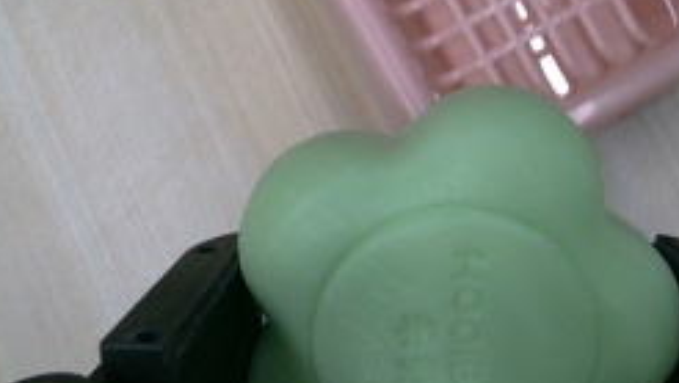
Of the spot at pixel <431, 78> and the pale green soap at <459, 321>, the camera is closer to the pale green soap at <459, 321>.
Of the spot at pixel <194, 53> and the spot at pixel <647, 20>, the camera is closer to the spot at pixel <647, 20>.
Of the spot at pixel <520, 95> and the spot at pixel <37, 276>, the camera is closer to the spot at pixel <520, 95>.
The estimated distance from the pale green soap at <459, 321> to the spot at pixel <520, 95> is 29 mm.
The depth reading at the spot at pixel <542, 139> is 70 mm.
